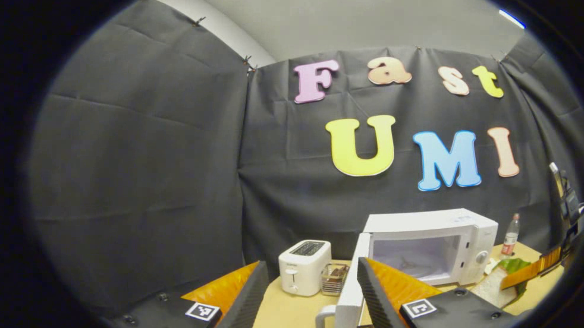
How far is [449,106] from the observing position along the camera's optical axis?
71.8 centimetres

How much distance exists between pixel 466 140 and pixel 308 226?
966mm

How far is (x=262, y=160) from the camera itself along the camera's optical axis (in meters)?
1.03

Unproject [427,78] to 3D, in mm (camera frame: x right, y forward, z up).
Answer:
(766, 791, 590)

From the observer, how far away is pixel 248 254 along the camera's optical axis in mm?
984

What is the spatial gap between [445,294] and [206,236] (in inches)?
34.84

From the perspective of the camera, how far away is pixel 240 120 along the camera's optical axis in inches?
43.76

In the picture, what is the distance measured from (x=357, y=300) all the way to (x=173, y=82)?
1.06 metres

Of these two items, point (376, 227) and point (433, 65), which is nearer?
point (376, 227)

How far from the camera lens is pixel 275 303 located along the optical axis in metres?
0.45

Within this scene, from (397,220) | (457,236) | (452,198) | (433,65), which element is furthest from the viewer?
(433,65)

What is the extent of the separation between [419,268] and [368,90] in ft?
3.32

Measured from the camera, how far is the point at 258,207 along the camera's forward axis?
98.8 centimetres

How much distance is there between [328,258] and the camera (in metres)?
0.61

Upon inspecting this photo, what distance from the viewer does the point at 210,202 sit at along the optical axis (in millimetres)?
811

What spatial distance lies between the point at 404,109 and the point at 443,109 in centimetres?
23.5

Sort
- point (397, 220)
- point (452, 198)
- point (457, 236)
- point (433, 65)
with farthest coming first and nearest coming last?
point (433, 65), point (452, 198), point (397, 220), point (457, 236)

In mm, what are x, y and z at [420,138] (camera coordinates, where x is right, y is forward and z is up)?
(617, 763, 152)

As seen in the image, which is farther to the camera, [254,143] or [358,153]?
[254,143]

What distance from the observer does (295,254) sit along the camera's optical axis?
1.807ft

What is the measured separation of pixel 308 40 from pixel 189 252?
277.8cm

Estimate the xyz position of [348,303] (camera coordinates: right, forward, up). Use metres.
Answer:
(0.067, 0.169, -0.198)

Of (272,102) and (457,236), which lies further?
(272,102)
